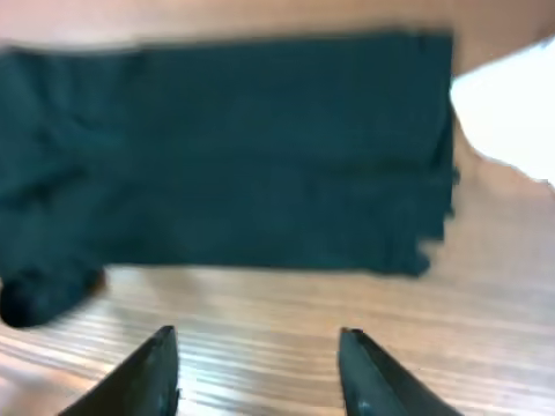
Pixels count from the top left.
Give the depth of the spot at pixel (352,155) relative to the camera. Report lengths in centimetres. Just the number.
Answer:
37.4
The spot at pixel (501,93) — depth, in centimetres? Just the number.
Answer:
34.6
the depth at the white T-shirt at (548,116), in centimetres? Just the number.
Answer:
33.5
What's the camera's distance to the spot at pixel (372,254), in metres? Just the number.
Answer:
0.366
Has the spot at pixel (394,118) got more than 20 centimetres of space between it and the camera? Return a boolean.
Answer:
True
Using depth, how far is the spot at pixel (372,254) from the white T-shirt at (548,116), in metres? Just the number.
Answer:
0.197
